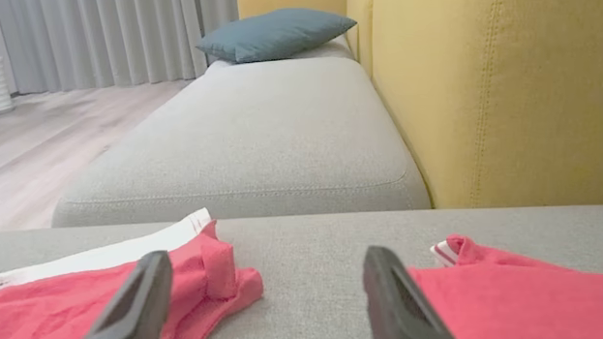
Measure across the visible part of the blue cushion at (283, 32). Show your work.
True size ≈ 53.2 cm
Edge pixels: (207, 54), (344, 16)
Size in the image = √((344 - 207)² + (54 - 16)²) = 142 px
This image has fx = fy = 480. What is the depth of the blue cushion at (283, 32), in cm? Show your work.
Distance from the camera = focal length × true size / size in the image = 480 × 53.2 / 142 = 179.8 cm
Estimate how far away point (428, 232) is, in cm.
41.0
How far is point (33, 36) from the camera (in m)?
3.832
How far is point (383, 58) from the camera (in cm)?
119.8
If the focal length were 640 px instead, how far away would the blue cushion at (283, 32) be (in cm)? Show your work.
Distance from the camera = focal length × true size / size in the image = 640 × 53.2 / 142 = 239.8 cm
